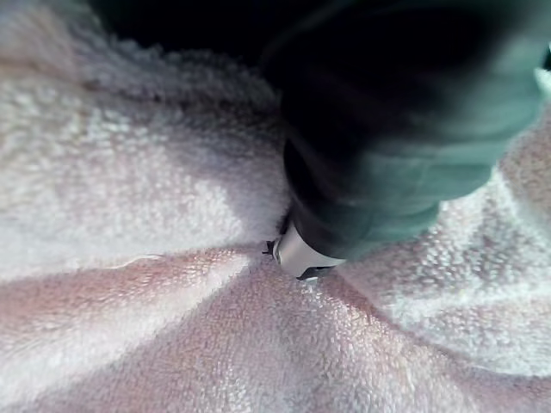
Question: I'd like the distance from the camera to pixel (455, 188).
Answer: It's 9.3 centimeters away.

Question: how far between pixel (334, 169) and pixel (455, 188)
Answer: I get 4.4 centimeters.

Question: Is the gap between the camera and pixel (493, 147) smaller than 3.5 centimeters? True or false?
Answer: false

